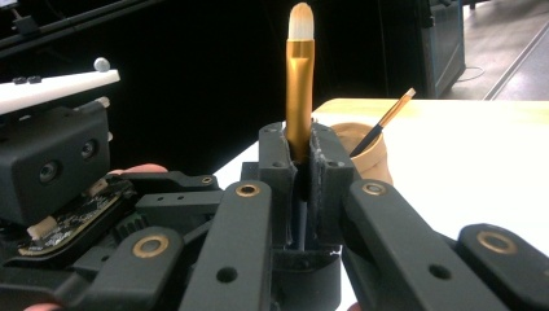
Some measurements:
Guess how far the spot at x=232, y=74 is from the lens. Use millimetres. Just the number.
1189
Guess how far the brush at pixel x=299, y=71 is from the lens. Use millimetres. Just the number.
99
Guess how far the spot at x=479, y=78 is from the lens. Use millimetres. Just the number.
1840
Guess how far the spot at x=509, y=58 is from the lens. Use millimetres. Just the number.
1912
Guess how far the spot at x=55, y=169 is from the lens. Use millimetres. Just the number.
102
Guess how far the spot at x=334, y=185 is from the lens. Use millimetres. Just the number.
81
